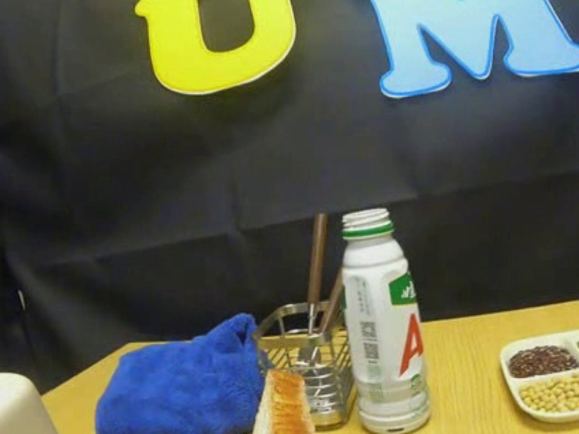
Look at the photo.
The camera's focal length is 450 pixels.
[request] how far between the point at (245, 326) and the black cloth wall at pixel (271, 161)
[reply] 355 mm
[request] Of the white plastic bottle and the point at (417, 122), is the latter farther from the camera? Reply YES or NO.
[reply] YES
[request] camera to the point at (201, 160) distance pls
[reply] 750 mm
[request] In this photo, does the point at (0, 238) lie less than 470 mm from the point the shot was taken from? Reply YES or NO.
[reply] NO
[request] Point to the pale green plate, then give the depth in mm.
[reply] pale green plate not found
[request] Report the depth value at the crumpled blue towel.
[reply] 364 mm
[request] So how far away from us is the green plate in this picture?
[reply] not found
